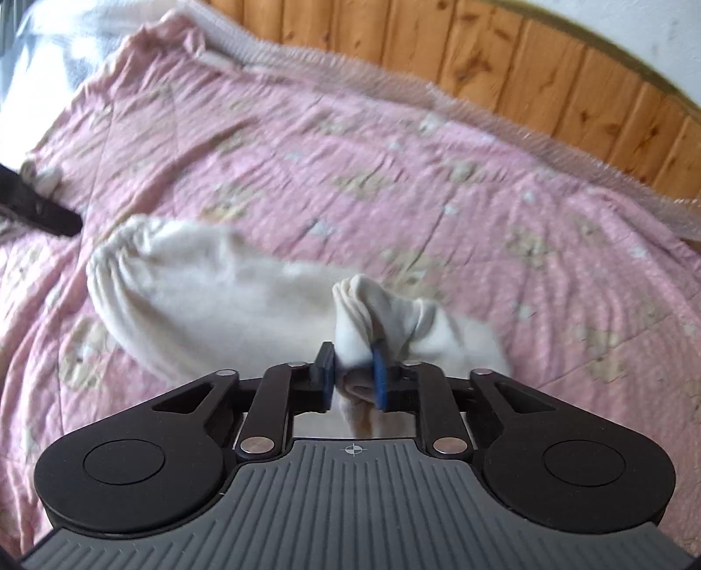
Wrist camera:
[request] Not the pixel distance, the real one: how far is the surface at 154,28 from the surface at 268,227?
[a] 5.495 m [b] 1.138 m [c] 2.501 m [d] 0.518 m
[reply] [d]
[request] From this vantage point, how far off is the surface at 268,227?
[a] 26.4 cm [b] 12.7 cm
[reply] [a]
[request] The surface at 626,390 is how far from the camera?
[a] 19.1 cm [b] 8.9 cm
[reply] [a]
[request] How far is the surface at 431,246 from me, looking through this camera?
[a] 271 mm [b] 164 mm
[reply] [a]
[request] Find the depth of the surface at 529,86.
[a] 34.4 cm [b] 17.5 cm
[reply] [a]
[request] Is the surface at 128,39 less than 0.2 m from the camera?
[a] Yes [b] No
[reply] [b]
